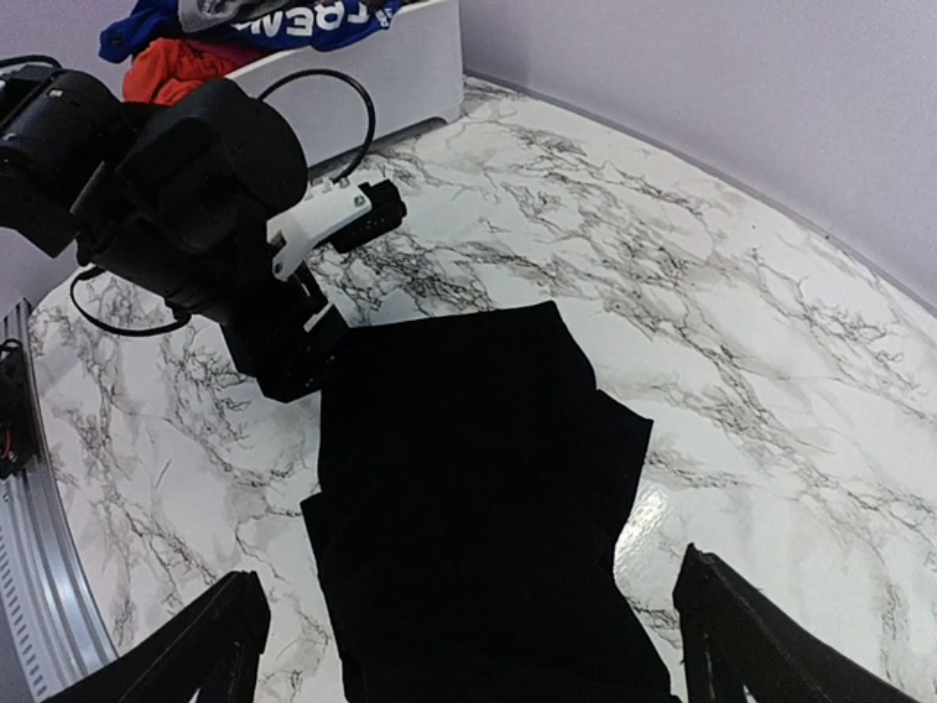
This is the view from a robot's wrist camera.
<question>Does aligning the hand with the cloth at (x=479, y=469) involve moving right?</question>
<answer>yes</answer>
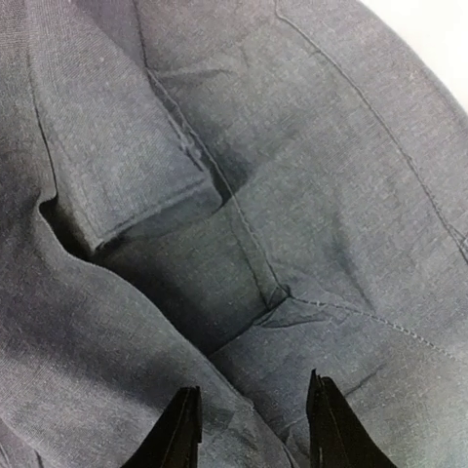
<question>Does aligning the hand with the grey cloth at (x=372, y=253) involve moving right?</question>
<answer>yes</answer>
